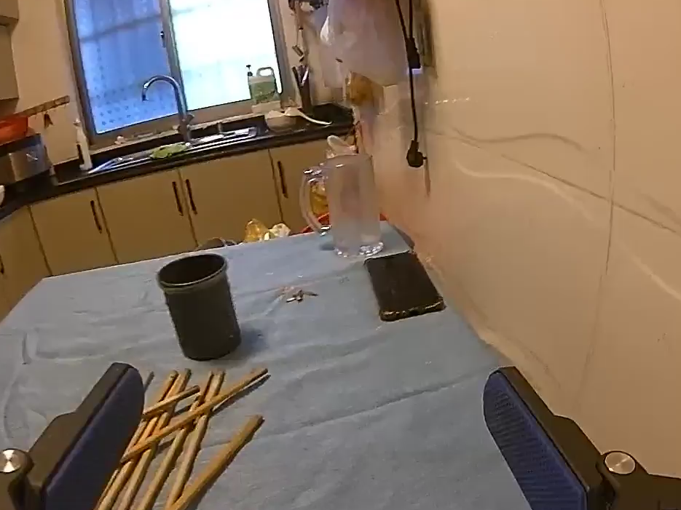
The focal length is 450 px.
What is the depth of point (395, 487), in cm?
29.1
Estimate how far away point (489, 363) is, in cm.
40.8
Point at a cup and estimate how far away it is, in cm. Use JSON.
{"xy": [195, 284], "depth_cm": 45.5}
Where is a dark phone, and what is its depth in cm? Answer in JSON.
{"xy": [402, 287], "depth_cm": 56.4}
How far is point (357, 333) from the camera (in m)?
0.50
